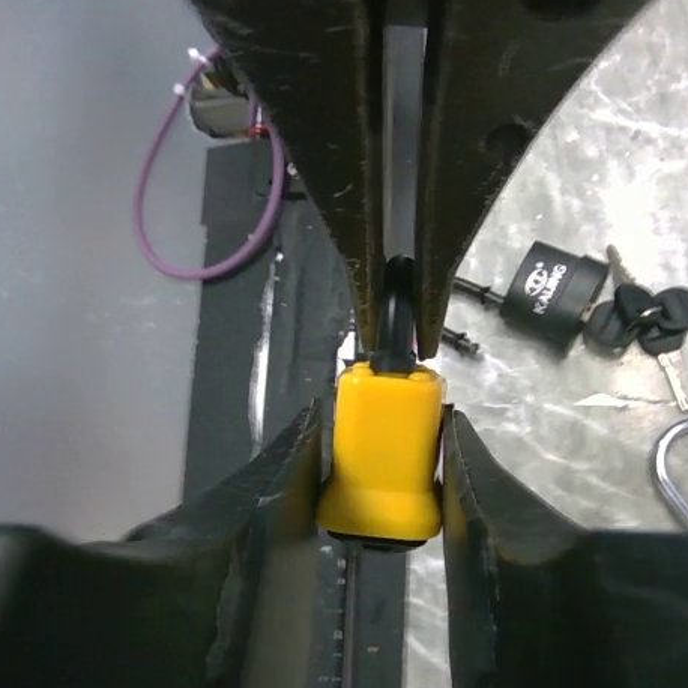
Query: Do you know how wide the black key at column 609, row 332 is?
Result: 28 millimeters
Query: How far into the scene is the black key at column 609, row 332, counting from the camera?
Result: 347 millimeters
